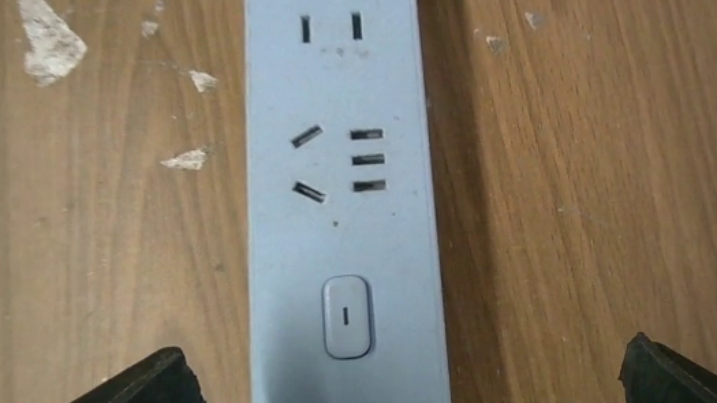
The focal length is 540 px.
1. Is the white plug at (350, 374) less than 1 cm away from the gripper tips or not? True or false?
false
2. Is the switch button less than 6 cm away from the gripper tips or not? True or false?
true
